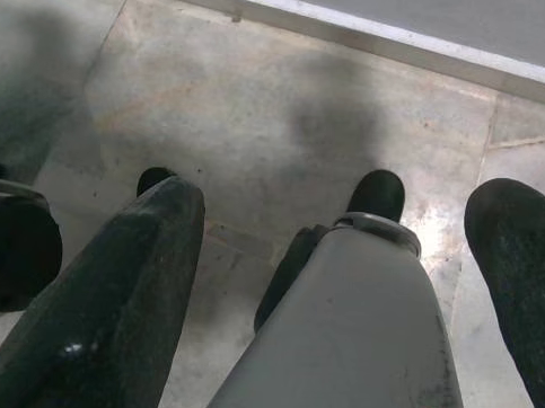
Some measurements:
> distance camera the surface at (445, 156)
Looks like 22.6 inches.
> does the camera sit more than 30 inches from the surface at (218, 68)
No.
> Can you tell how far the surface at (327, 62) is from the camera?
About 23.5 inches from the camera.
